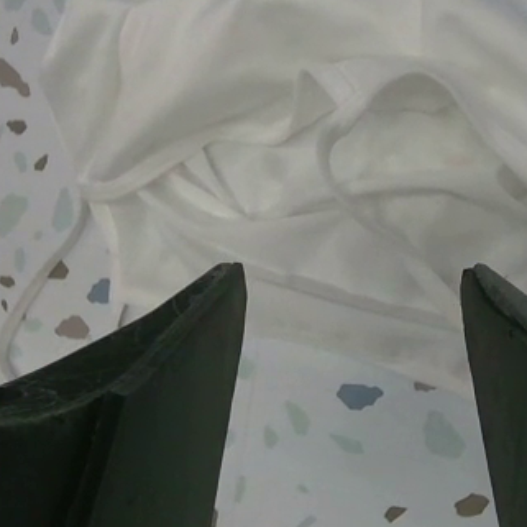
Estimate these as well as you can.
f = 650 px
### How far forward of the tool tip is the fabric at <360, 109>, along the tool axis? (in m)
0.083 m

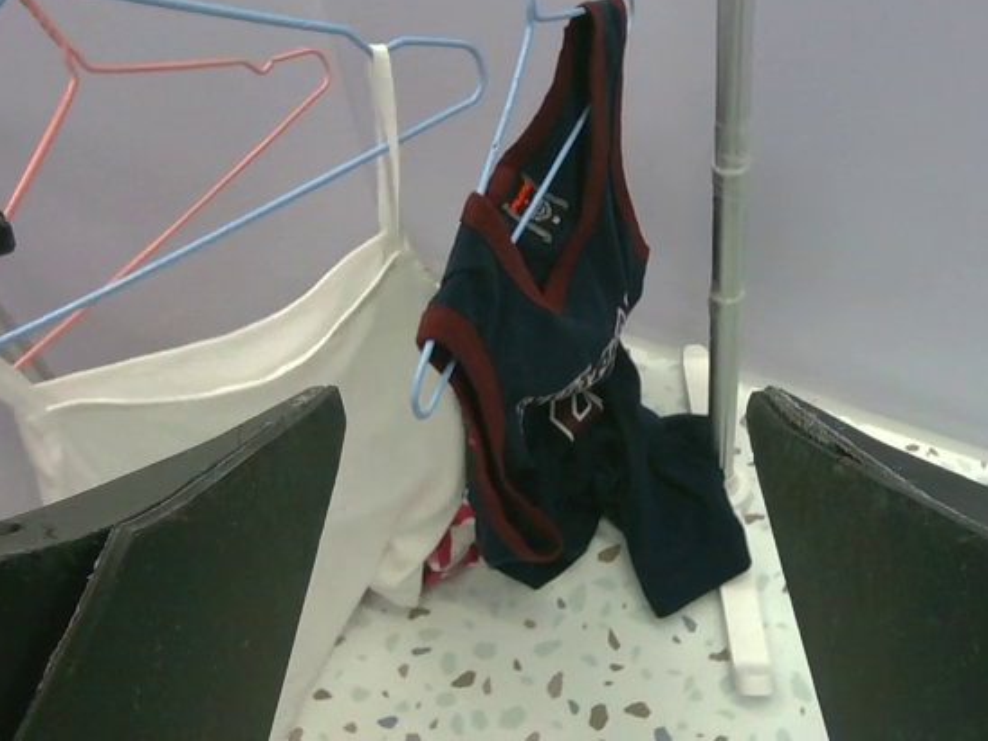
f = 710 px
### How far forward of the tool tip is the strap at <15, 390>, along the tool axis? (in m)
0.082 m

